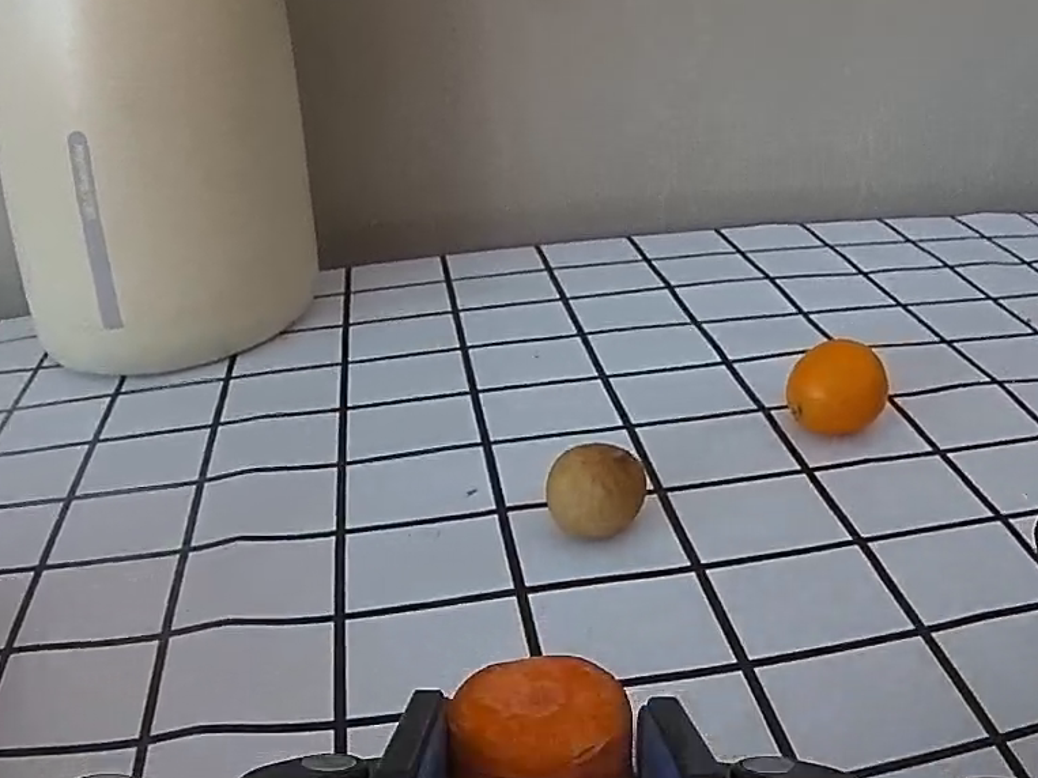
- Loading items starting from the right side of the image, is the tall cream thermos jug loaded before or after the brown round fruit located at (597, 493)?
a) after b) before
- a
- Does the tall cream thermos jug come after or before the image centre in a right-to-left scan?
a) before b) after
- b
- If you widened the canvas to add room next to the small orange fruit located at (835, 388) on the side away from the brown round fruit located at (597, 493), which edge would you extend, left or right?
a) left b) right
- b
